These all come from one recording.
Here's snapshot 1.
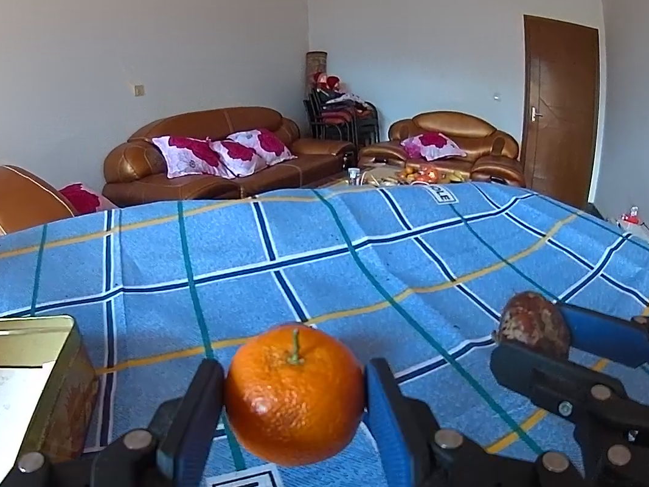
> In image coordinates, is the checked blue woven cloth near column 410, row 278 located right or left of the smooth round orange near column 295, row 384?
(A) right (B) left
A
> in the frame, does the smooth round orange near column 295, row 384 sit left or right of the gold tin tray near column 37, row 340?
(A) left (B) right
B
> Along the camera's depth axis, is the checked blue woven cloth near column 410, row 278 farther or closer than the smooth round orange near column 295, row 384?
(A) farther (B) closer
A
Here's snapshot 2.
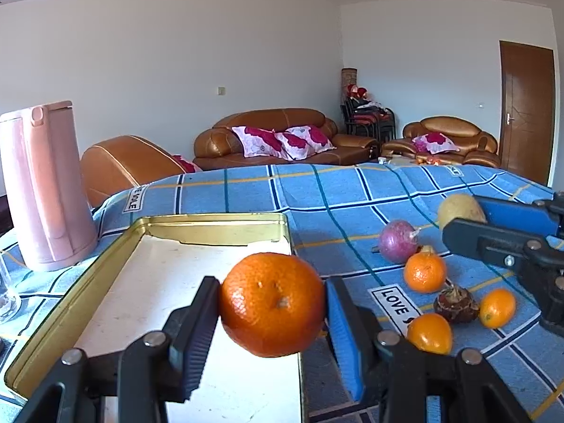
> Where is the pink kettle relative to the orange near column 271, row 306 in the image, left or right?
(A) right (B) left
B
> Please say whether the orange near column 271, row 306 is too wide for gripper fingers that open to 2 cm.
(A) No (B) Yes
B
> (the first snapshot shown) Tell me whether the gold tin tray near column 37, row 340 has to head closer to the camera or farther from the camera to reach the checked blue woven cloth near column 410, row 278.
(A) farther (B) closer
A
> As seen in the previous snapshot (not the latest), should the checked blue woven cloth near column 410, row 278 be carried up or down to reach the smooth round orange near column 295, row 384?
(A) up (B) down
B
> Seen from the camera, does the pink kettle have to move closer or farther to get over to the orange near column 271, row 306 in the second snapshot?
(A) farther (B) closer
B
